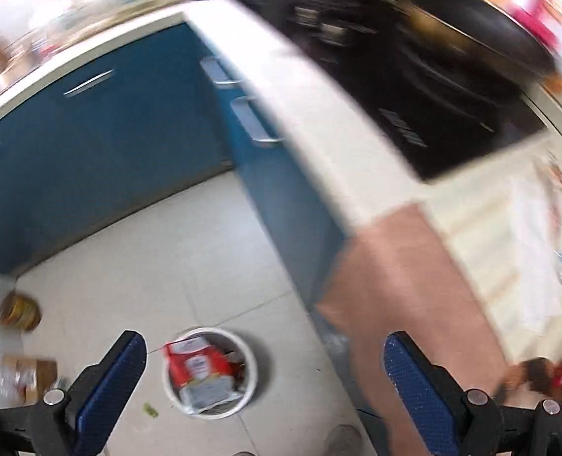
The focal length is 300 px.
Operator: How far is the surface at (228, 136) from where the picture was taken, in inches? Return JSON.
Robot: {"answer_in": 38.3}
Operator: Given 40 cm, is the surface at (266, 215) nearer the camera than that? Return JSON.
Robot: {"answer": false}
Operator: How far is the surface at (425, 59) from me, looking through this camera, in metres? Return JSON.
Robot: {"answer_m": 0.374}
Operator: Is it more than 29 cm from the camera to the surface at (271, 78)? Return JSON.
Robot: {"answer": true}
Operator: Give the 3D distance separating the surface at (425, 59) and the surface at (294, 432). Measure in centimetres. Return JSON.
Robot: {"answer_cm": 105.4}
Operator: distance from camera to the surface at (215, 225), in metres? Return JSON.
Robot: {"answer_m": 1.207}
